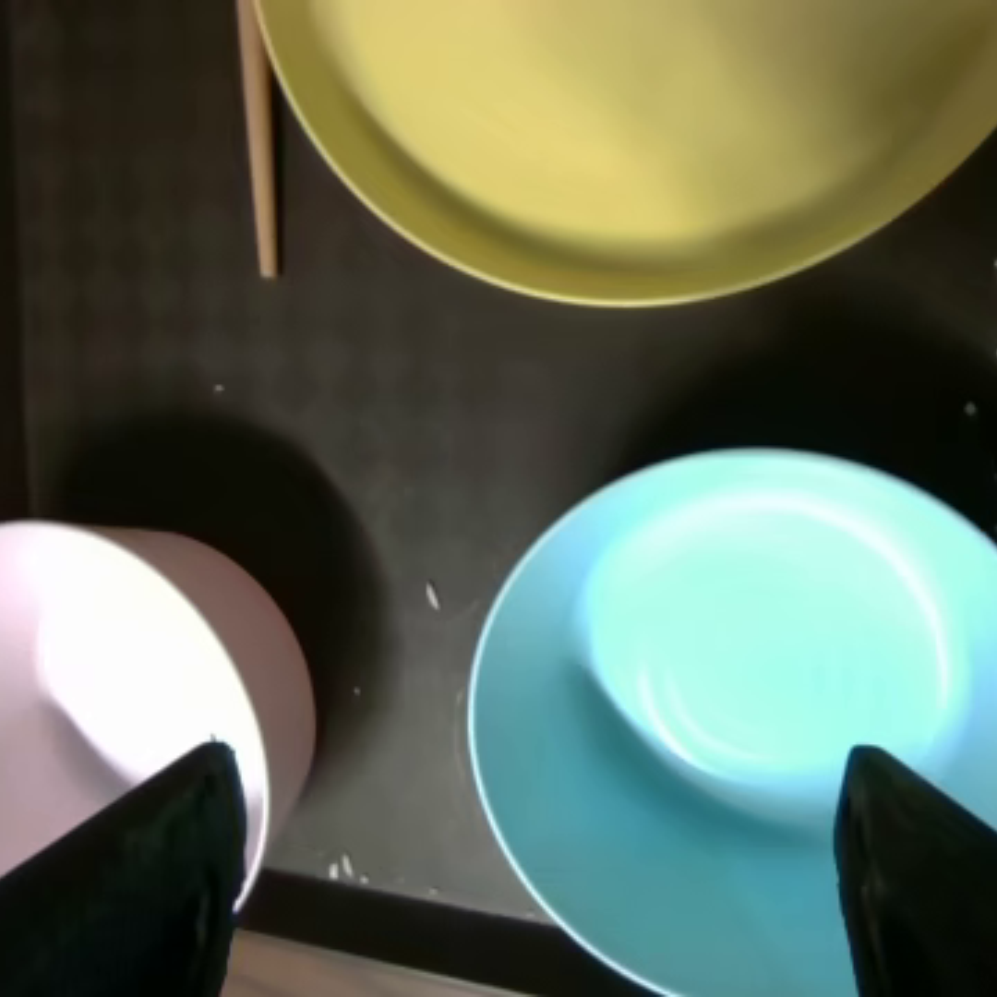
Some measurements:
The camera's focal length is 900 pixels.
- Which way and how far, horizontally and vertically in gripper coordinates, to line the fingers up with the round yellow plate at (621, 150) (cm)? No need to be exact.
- The gripper should go 2 centimeters to the right and 6 centimeters up.
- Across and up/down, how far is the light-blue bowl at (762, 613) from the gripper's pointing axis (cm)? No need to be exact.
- The in-plane displacement from the gripper axis to the light-blue bowl at (762, 613) amounts to 6 centimeters to the right and 5 centimeters down.
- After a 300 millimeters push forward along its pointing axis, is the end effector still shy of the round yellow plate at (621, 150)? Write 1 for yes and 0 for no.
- 0
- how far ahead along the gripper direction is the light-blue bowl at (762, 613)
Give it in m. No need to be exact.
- Something like 0.11 meters.
